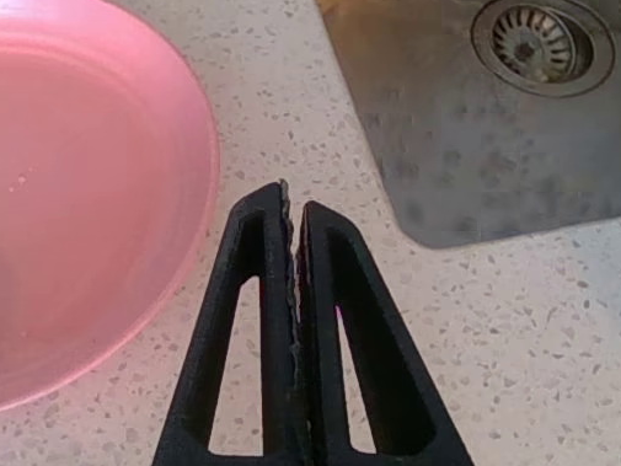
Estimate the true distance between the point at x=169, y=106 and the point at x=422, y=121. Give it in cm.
36.7 centimeters
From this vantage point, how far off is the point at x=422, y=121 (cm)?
65.4 centimeters
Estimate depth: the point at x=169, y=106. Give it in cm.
31.8 centimeters
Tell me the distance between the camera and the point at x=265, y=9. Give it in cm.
38.3 centimeters
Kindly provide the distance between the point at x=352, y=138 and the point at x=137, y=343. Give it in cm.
12.8 centimeters
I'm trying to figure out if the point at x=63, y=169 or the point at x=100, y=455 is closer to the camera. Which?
the point at x=100, y=455
